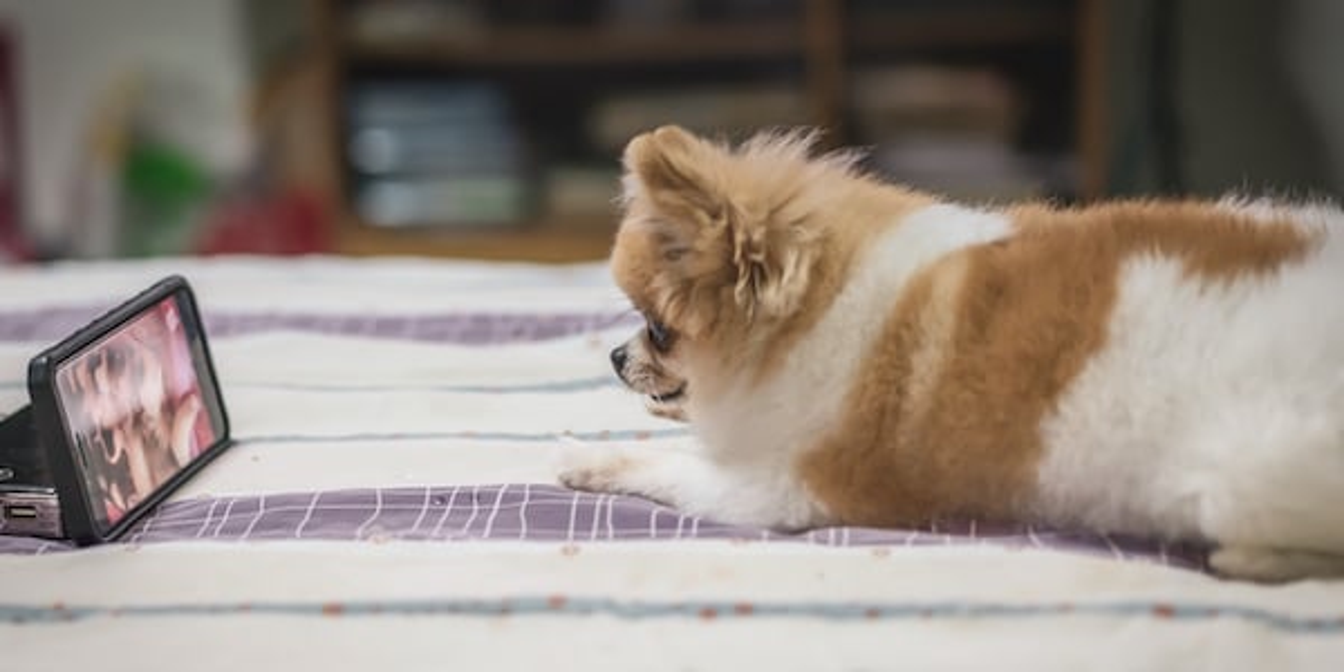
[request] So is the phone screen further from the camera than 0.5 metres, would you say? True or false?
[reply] True
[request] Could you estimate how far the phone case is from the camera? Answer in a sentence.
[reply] The distance between the lens and the phone case is 0.874 metres.
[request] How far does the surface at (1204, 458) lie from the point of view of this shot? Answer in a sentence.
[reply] The scene depth at the surface at (1204, 458) is 0.839 metres.
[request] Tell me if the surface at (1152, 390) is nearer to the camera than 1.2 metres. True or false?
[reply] True
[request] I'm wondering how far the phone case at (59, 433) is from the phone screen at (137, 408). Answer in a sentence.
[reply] The segment joining the phone screen at (137, 408) and the phone case at (59, 433) has a length of 0.058 metres.
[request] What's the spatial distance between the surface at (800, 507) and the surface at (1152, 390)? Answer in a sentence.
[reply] The real-world distance between the surface at (800, 507) and the surface at (1152, 390) is approximately 0.150 metres.
